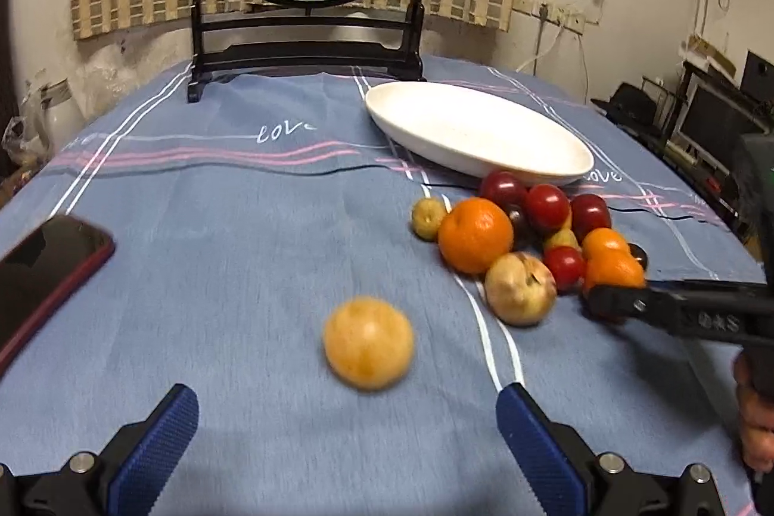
Input: Judging from the image, how far is the black stand at (310, 52) from the lone yellowish fruit at (368, 342)?
[A] 41.4 inches
[B] 83.8 inches
[C] 10.1 inches
[D] 20.4 inches
Output: D
Input: check: width of the lone yellowish fruit < 0.9 inches?
[A] No
[B] Yes
Output: A
Input: I want to know how far the black stand is from the camera.
[A] 39.1 inches
[B] 19.3 inches
Output: B
